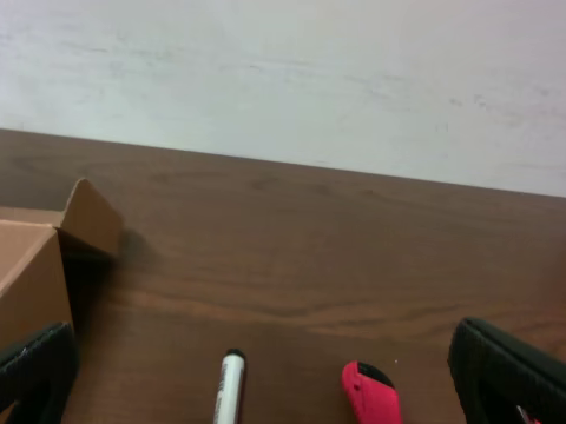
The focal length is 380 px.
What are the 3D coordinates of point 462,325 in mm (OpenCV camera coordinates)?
(41, 26, 91)

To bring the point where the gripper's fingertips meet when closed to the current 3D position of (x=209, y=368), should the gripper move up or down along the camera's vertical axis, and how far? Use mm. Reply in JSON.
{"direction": "down", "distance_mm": 81}

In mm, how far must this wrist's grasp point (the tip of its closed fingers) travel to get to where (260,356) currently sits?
217

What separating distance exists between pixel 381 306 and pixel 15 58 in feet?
1.96

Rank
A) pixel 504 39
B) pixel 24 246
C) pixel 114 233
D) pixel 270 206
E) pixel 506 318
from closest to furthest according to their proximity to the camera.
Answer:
pixel 24 246 → pixel 114 233 → pixel 506 318 → pixel 270 206 → pixel 504 39

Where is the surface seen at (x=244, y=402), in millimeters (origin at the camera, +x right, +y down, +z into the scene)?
(-27, 131, 262)

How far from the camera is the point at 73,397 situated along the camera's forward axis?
242 millimetres

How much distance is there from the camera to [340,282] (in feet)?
1.28

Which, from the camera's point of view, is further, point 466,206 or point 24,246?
point 466,206

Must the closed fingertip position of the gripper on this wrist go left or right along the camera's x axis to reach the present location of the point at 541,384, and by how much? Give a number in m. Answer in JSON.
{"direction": "right", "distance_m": 0.049}

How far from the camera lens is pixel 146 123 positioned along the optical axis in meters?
0.58

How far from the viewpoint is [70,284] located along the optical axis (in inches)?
12.85

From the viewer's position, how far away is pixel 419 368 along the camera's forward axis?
0.31m

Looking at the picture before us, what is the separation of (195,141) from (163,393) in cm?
42.4

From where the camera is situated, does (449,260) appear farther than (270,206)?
No

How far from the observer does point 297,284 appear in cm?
37.6

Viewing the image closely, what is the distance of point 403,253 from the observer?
45.3 centimetres

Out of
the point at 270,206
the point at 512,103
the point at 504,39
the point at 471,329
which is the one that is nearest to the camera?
the point at 471,329

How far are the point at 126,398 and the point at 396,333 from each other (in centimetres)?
22.4

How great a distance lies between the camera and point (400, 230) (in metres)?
0.50

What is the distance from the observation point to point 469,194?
628mm

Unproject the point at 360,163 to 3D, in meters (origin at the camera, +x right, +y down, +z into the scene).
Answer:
(0.124, -0.079, 0.631)

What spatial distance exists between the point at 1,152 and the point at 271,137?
39.4cm

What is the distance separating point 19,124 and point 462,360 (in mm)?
694

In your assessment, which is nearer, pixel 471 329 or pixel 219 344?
pixel 471 329

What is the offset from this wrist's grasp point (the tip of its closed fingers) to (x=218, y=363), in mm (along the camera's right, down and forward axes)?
(-41, 79, 190)

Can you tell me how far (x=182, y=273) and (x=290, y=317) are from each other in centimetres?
11.1
